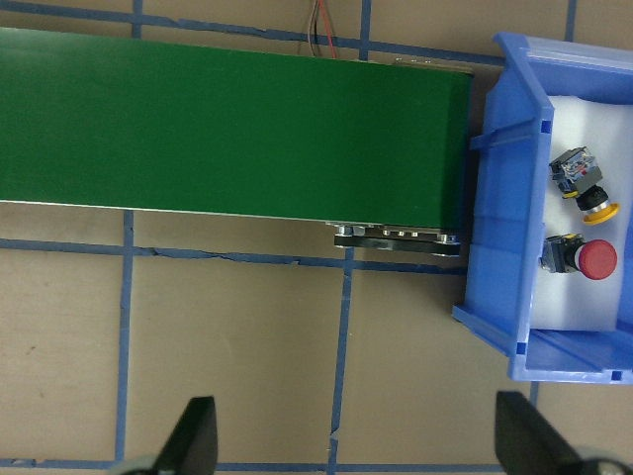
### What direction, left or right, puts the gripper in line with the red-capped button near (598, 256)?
Right

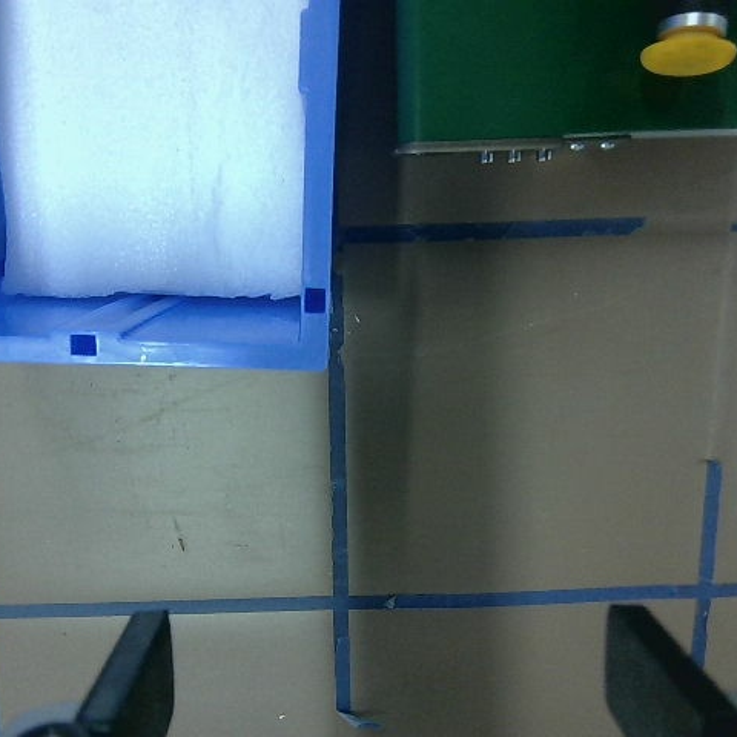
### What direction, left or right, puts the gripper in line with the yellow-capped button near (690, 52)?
Right

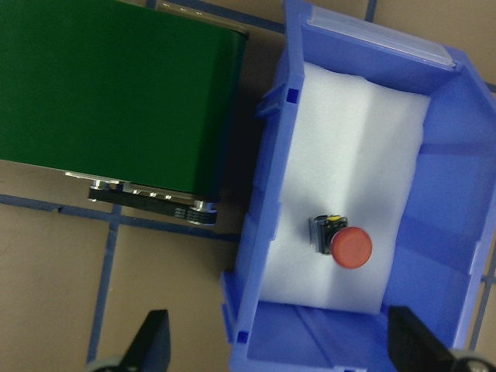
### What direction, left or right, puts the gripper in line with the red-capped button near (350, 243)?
Right

